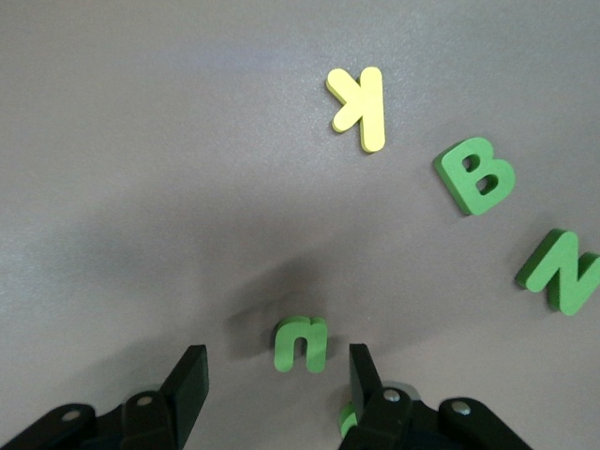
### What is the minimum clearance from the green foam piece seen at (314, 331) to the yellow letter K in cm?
7.5 centimetres

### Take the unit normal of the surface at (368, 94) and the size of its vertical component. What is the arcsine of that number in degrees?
89 deg

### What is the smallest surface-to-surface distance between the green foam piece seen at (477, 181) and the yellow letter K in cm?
2.3 centimetres

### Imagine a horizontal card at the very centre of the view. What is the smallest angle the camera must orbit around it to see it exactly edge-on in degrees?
81 deg

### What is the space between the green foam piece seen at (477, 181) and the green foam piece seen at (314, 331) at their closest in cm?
7.7 centimetres

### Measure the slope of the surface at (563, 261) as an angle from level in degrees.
2 deg

